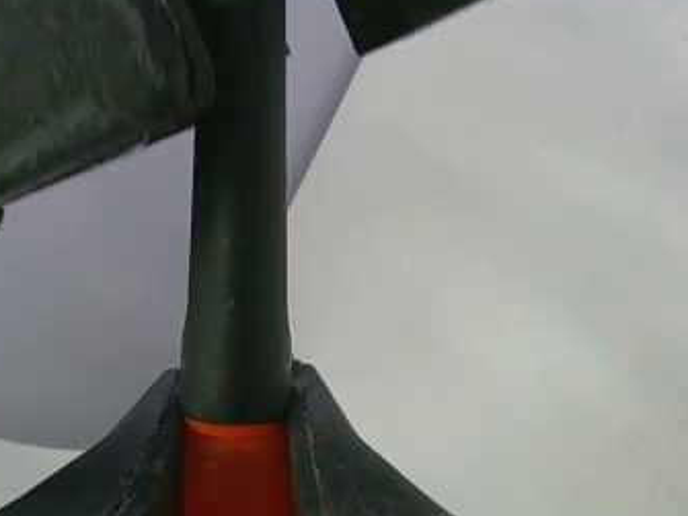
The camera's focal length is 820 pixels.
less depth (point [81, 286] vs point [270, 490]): point [270, 490]
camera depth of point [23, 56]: 8.9 cm
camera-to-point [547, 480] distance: 40.8 cm
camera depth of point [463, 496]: 45.5 cm
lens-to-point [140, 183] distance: 73.7 cm
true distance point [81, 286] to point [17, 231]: 8.4 cm
